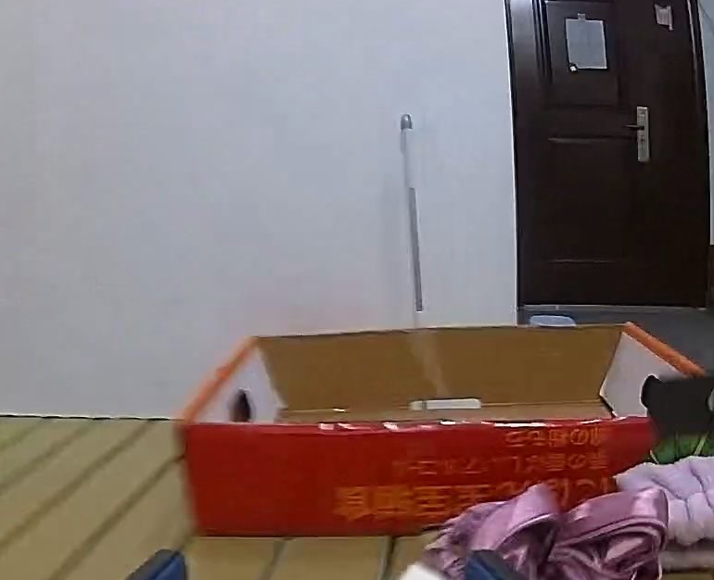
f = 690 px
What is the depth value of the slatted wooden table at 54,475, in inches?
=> 18.6 inches
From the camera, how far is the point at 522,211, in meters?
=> 3.802 meters
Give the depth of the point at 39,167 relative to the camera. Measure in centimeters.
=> 175.4 centimeters
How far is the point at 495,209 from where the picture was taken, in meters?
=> 1.567 meters
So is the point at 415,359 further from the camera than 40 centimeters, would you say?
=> Yep
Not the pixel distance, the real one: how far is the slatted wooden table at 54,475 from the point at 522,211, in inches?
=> 140.6 inches
